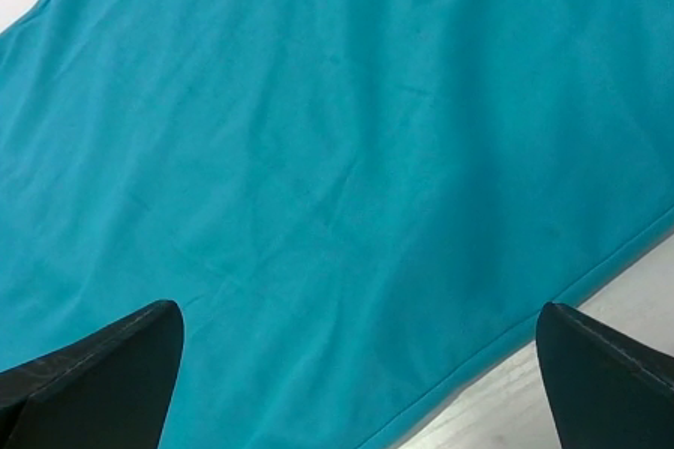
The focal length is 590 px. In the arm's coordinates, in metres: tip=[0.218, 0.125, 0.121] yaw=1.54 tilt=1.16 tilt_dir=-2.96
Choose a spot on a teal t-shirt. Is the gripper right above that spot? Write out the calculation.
Teal t-shirt: pixel (365, 117)
Going straight down, the gripper lands at: (473, 340)
Offset right in the picture: about -0.052 m
Offset up in the picture: about 0.114 m
Picture right, in the arm's axes = (cos(yaw), sin(yaw)) = (cos(1.54), sin(1.54)) = (0.031, 1.000)
Picture up, in the arm's axes = (-sin(yaw), cos(yaw)) = (-1.000, 0.031)
Move = offset right * picture right + offset up * picture up = -0.052 * (0.031, 1.000) + 0.114 * (-1.000, 0.031) = (-0.116, -0.048) m
Goal = tip + move = (0.218, 0.125) + (-0.116, -0.048) = (0.102, 0.077) m
Length of the move = sqrt((-0.116)^2 + (-0.048)^2) = 0.126 m
Lined up (within 0.02 m)? 0.126 >= 0.02, so no
